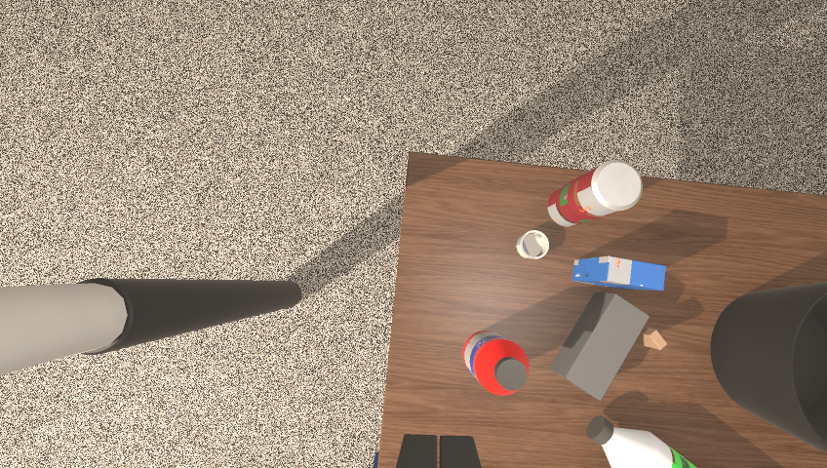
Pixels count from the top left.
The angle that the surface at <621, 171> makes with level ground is 0°.
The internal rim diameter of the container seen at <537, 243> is 0.031 m.
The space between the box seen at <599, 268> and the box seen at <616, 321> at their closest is 0.010 m.
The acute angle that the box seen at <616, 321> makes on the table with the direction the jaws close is 57°.
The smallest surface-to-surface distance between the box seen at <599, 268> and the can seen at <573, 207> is 0.044 m.
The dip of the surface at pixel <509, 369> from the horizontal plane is 0°.
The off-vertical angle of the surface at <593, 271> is 0°.
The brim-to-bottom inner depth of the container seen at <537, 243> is 0.017 m.
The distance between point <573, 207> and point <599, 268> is 0.075 m.
